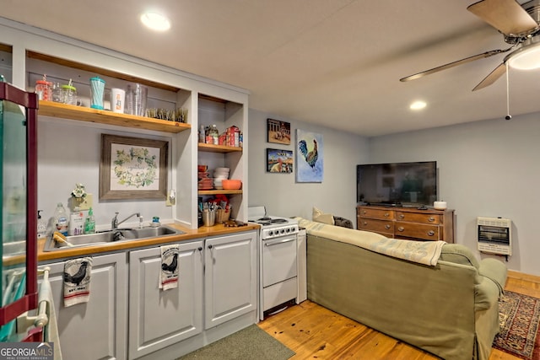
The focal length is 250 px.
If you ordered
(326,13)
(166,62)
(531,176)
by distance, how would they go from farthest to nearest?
1. (531,176)
2. (166,62)
3. (326,13)

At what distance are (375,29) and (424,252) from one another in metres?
1.68

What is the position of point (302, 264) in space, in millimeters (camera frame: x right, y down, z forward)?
(369, 957, 2799)

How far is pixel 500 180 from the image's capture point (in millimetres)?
3758

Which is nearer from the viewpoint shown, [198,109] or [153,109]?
[153,109]

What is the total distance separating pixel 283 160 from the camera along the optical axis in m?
3.60

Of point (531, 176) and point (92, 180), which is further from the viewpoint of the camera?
point (531, 176)

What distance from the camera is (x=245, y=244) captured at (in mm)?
2299

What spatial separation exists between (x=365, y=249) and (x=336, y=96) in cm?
166

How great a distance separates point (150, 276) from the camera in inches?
69.4

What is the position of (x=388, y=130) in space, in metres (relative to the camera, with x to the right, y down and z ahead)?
(2.21, -0.93, 4.60)

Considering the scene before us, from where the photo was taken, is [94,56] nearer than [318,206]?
Yes

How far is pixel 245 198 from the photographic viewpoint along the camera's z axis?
257 cm

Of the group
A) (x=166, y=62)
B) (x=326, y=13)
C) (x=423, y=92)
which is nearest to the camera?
(x=326, y=13)

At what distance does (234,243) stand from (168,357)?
38.0 inches

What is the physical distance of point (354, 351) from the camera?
6.48 ft

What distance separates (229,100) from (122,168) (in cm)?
116

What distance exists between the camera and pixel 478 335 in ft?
5.63

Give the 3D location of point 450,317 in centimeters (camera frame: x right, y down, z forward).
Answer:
(133, 101, 181)

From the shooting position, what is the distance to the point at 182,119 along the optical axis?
2.20m

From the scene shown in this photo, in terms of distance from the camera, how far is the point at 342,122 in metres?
4.00

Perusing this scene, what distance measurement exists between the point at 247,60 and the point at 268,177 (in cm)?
175

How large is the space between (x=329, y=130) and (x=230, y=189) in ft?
8.40
